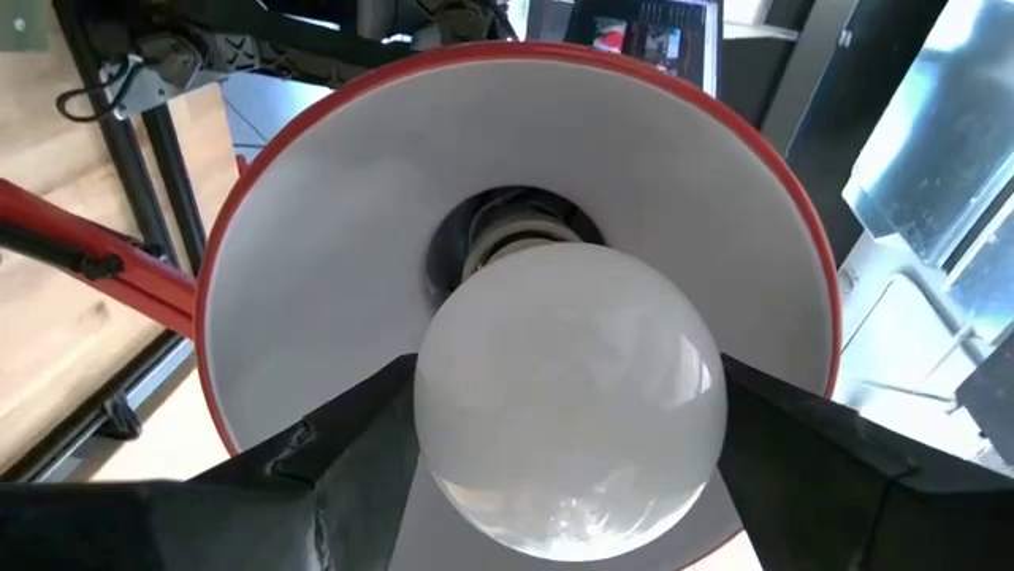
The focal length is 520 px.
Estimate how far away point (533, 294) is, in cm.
8.8
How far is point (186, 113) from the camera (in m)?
0.635
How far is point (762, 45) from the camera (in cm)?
269.4
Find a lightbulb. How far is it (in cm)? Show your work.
Position in the image: (572, 379)
Edge pixels: (415, 402), (724, 402)
Apparent span = 724 - 415 = 309 px
Real span ≈ 5.3 cm
Depth = focal length * real span / apparent span = 520 * 5.3 / 309 = 8.9 cm
